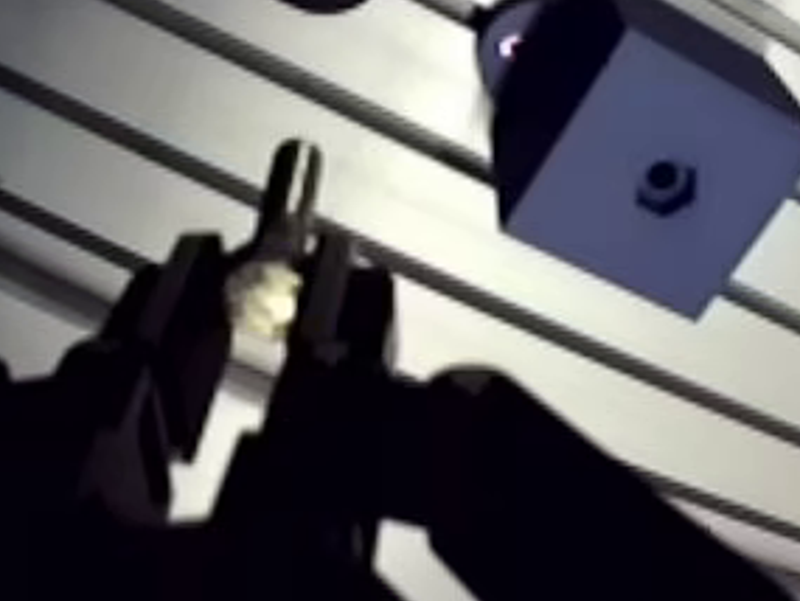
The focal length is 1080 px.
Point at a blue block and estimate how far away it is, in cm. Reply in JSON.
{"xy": [658, 141], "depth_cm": 31.3}
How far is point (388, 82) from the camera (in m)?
0.379
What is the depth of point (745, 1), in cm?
37.5
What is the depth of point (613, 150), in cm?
31.4
